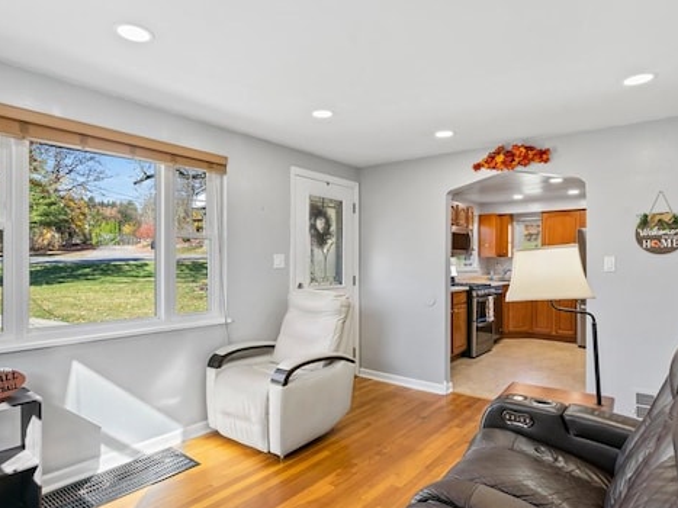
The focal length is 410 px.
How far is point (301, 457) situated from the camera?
2.70 metres

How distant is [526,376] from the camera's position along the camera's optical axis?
461 cm

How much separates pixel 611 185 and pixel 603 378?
153cm

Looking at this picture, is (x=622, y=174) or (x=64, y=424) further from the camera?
(x=622, y=174)

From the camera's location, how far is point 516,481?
4.72 feet

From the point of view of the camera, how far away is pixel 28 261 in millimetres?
2336

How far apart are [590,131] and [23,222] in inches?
157

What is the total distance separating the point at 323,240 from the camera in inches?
168

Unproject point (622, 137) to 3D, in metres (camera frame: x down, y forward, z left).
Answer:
(-0.90, 3.17, -2.20)

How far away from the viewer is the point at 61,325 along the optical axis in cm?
247

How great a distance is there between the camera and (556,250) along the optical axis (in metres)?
2.05

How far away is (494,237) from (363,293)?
3.59 m

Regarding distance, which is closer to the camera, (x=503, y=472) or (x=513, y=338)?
(x=503, y=472)

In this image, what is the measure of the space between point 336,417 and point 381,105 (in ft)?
7.29

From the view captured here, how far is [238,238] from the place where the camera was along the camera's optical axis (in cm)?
338

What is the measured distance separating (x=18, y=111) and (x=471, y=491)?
280 cm

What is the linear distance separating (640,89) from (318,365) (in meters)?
2.74

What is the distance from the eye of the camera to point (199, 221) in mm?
3191

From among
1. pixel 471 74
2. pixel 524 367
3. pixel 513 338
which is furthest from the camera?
pixel 513 338

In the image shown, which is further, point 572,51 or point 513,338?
point 513,338

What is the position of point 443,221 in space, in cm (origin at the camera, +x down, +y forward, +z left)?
(-32, 408, -104)

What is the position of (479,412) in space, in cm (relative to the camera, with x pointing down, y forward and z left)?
(137, 350, -122)

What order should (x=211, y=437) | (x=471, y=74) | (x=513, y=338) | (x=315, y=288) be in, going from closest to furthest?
(x=471, y=74) < (x=211, y=437) < (x=315, y=288) < (x=513, y=338)
